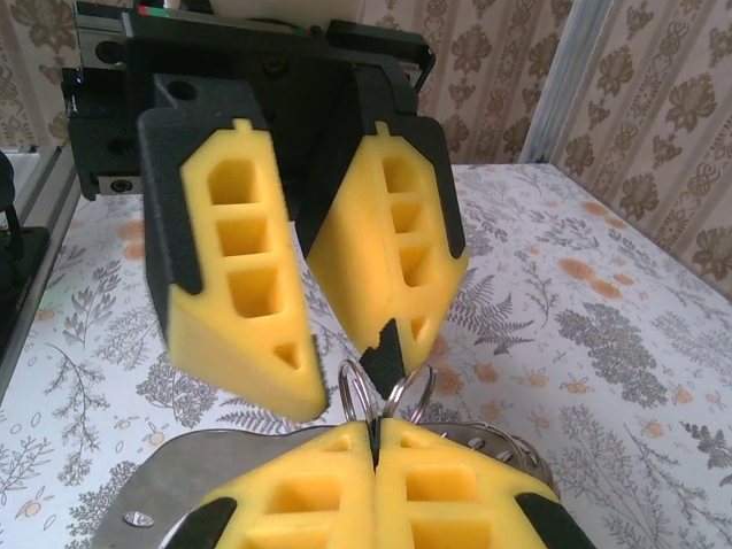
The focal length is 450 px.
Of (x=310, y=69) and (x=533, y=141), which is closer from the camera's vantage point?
(x=310, y=69)

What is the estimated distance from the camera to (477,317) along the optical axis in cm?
43.6

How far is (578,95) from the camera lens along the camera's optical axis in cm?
75.2

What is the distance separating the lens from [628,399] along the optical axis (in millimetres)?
377

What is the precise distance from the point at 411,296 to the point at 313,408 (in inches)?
1.41

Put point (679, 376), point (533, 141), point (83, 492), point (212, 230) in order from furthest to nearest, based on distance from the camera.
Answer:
1. point (533, 141)
2. point (679, 376)
3. point (83, 492)
4. point (212, 230)

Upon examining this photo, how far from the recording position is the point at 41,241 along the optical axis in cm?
43.7

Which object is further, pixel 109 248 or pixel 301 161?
pixel 109 248

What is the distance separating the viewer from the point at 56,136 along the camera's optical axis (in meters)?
0.600

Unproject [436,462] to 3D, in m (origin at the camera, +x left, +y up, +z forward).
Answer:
(-0.011, -0.030, 0.072)

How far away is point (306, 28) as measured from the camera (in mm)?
134

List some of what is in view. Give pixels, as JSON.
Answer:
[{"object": "keyring", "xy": [360, 389]}]

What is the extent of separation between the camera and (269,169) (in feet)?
0.320

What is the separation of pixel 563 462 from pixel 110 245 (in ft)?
1.503

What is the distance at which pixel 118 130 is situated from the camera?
11.8 centimetres

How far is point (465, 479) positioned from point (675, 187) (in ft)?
2.252

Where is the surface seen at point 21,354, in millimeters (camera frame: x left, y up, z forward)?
(264, -61, 342)

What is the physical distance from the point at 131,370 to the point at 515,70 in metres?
0.710
